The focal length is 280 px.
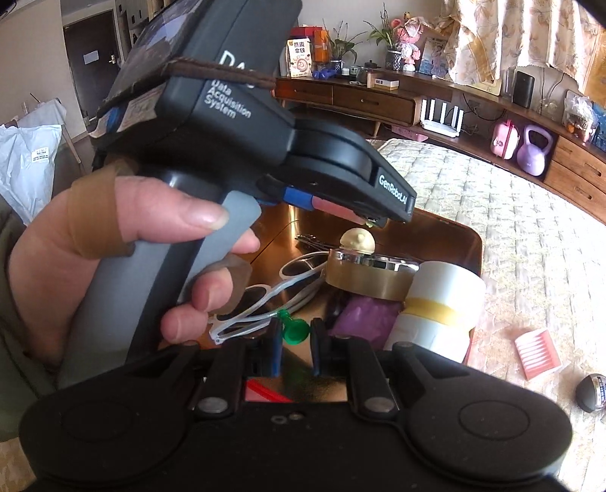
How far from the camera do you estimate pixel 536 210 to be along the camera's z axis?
320 millimetres

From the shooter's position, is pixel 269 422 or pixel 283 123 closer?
pixel 269 422

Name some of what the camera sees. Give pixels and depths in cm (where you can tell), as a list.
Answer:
- purple block (363,316): 16.1 cm
- pink comb-like card (538,357)
- brass tape roll (363,277): 17.1 cm
- copper-coloured floor (447,231): 21.2 cm
- dark round bottle (591,392)
- white roll (440,299): 13.0 cm

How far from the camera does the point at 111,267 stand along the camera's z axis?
0.09 meters

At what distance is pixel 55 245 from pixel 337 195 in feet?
0.36

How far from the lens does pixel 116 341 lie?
3.52 inches

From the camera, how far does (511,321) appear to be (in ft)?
0.66

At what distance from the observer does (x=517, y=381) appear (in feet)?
0.53

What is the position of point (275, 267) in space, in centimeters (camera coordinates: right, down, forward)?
(-2.0, 0.9, 26.1)

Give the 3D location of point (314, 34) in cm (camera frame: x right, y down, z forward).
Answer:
(12.8, -170.7, 165.3)

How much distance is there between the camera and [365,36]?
1.50 metres

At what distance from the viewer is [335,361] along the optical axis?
0.09m

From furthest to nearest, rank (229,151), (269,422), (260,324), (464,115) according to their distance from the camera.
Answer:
(464,115) → (260,324) → (229,151) → (269,422)

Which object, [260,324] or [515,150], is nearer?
[260,324]

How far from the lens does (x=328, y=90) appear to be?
65.29 inches

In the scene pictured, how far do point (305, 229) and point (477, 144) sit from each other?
62.14 inches

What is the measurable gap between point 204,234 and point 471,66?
1.83 metres

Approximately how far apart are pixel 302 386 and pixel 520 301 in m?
0.23
